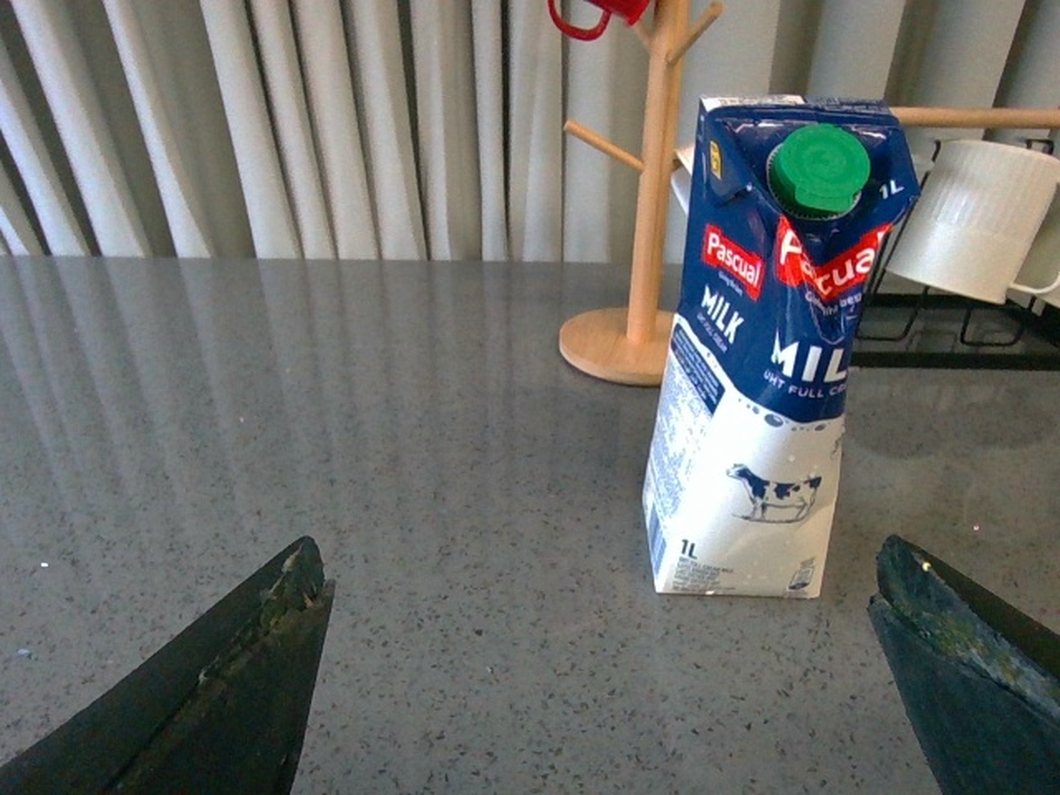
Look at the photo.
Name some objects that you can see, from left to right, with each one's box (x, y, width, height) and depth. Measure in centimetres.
white curtain: [0, 0, 1060, 263], 65.5 cm
blue milk carton: [644, 98, 275, 500], 21.5 cm
black wire dish rack: [851, 227, 209, 144], 51.5 cm
white mug: [888, 141, 172, 164], 44.4 cm

